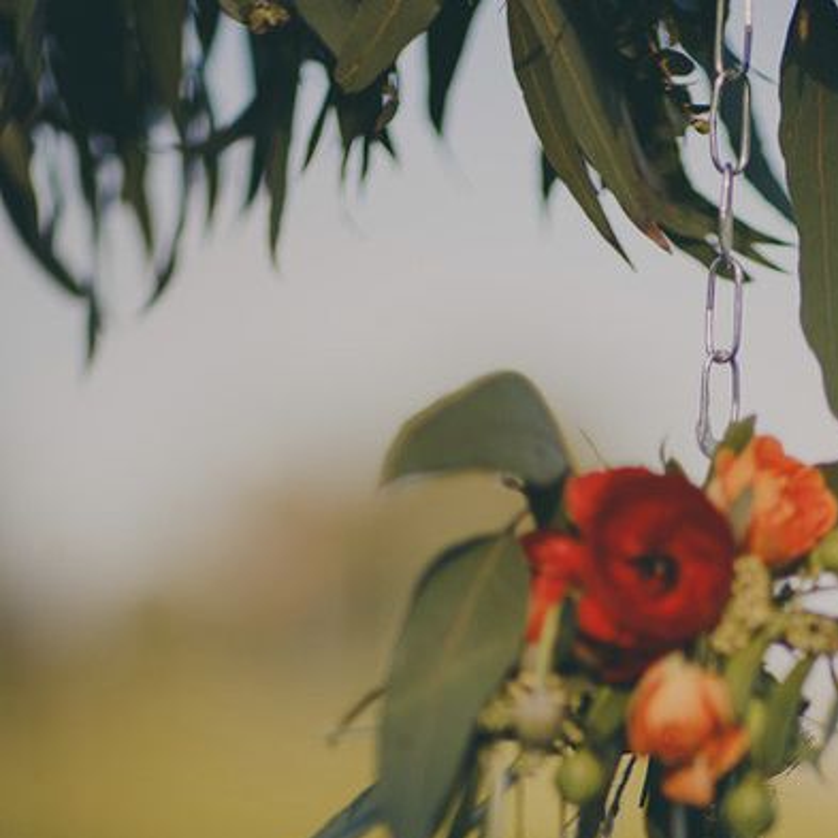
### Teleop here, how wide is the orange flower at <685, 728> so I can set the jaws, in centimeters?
Roughly 3.0 cm

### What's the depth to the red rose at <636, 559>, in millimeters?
Roughly 701 mm

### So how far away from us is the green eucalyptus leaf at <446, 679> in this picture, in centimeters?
Roughly 67.2 cm

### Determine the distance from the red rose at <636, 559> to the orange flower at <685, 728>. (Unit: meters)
Roughly 0.052 m

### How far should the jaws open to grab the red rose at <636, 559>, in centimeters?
Roughly 5.5 cm

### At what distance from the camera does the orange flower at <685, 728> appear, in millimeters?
Roughly 680 mm

